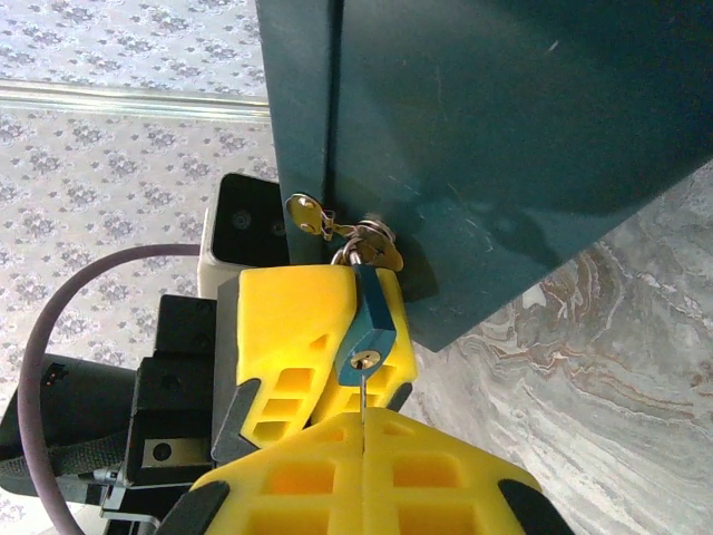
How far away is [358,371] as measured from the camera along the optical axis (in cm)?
10.8

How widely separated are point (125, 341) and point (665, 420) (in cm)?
77.5

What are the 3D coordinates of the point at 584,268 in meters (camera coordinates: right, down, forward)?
(0.102, 0.001, 0.195)

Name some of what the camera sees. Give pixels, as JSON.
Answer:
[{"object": "small blue padlock", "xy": [374, 315]}, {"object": "key", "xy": [362, 392]}]

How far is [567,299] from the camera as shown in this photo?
0.678 ft

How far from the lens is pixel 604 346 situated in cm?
18.3

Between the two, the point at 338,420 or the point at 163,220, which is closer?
the point at 338,420

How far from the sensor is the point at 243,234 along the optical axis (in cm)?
18.3

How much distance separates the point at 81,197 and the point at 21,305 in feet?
0.674

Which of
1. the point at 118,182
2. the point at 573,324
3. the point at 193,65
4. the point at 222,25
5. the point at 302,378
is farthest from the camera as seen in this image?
the point at 118,182

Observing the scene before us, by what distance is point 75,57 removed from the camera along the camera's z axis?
693mm

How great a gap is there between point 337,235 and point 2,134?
904 mm

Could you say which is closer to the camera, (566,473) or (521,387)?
(566,473)

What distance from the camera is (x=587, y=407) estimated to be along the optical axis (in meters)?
0.193

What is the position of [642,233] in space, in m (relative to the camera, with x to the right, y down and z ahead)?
(0.108, -0.013, 0.164)

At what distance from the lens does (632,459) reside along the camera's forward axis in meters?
0.168

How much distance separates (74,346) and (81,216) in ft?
0.733

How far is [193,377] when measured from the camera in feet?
0.517
